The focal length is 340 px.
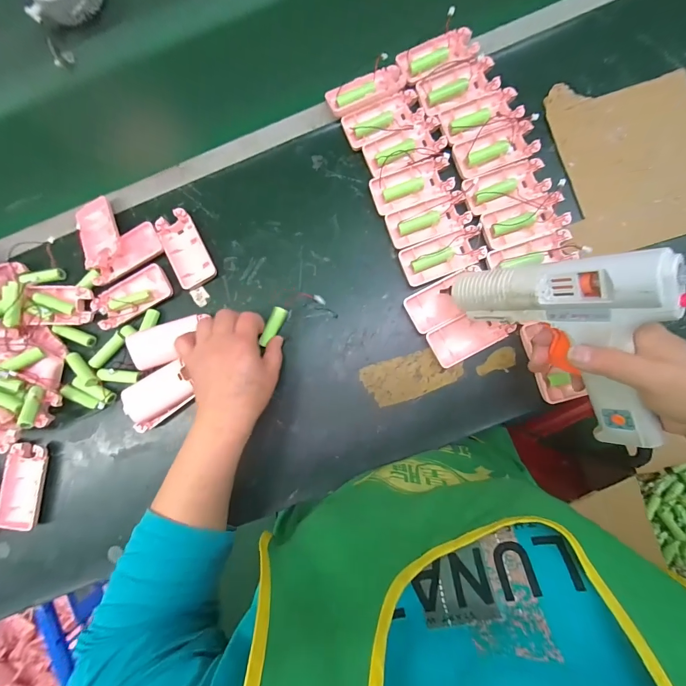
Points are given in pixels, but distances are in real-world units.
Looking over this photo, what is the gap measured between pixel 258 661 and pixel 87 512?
0.370m

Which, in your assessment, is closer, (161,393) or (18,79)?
(161,393)

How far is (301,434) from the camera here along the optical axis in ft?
1.312

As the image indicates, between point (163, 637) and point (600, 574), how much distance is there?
315 millimetres

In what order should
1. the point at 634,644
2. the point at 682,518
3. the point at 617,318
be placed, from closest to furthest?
the point at 634,644 → the point at 617,318 → the point at 682,518

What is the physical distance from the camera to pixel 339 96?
418mm

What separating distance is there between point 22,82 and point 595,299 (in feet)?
2.837

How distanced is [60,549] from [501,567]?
49.4 cm

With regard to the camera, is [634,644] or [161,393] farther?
[161,393]

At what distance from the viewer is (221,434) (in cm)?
32.2

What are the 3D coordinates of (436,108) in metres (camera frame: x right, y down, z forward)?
(0.114, -0.285, 0.412)

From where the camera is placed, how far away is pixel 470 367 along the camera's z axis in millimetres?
392

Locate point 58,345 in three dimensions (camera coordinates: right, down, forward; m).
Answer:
(-0.346, 0.003, 0.421)

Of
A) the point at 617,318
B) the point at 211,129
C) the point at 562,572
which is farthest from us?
the point at 211,129

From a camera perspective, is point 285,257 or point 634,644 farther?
point 285,257

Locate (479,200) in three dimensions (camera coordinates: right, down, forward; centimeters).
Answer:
(16.2, -16.8, 39.9)

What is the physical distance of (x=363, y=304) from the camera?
1.346 feet

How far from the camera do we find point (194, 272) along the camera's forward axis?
0.418 metres

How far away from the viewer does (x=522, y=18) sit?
0.416m

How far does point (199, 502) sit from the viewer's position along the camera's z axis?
31.9 centimetres

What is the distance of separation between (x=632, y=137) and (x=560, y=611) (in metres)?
0.493

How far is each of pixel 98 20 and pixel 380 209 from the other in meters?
0.482

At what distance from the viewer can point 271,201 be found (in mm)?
430
